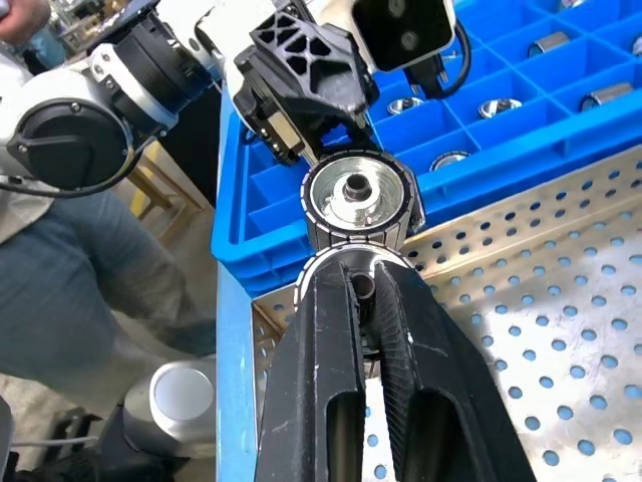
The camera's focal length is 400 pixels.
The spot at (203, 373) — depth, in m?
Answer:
0.407 meters
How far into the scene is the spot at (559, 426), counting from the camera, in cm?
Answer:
17.3 centimeters
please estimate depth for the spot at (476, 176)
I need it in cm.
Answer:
22.0 centimeters
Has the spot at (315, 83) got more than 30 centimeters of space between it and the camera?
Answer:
no
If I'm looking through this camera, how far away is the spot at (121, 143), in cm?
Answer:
25.4 centimeters
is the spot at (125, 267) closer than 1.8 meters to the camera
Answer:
yes
